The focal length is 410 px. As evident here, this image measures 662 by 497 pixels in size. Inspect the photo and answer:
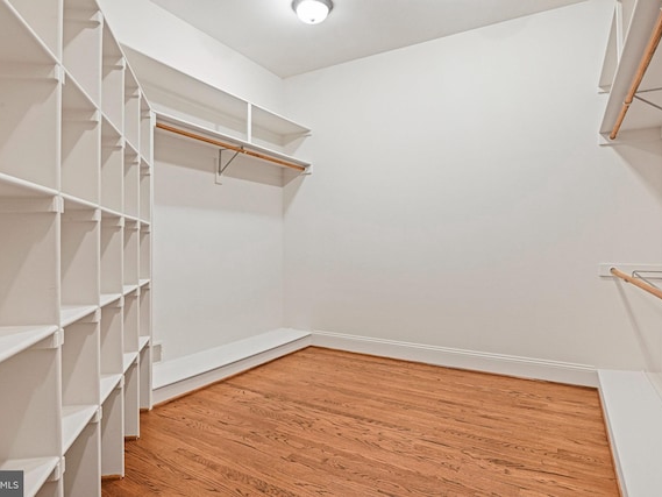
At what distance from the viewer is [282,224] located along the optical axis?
405 centimetres

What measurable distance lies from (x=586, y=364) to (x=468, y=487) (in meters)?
1.71

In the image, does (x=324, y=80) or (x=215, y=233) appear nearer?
(x=215, y=233)

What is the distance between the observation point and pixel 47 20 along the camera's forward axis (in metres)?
1.06

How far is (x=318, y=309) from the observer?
12.8 ft

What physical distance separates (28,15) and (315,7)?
82.4 inches

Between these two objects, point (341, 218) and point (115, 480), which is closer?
point (115, 480)

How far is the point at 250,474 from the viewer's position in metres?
1.69

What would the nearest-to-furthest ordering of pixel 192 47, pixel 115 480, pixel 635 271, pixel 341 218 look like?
pixel 115 480 < pixel 635 271 < pixel 192 47 < pixel 341 218

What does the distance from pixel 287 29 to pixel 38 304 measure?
9.33 ft

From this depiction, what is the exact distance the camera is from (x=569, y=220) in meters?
2.92

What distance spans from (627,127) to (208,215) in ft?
9.53

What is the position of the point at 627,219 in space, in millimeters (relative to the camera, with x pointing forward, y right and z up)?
(2760, 1917, 189)

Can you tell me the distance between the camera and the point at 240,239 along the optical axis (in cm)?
353

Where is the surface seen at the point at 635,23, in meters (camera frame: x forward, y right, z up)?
(1.46, 1.04, 0.77)

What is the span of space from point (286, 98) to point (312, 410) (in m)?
2.96

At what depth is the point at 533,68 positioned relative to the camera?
3011 mm

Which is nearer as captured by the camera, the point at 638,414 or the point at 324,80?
the point at 638,414

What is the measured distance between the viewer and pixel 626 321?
2.76 metres

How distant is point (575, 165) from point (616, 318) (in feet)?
3.43

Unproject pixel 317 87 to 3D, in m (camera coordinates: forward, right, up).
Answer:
(3.90, -0.13, 1.51)

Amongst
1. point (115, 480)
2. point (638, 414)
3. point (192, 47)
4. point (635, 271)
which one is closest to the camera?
point (115, 480)

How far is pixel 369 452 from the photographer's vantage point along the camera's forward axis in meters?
1.89
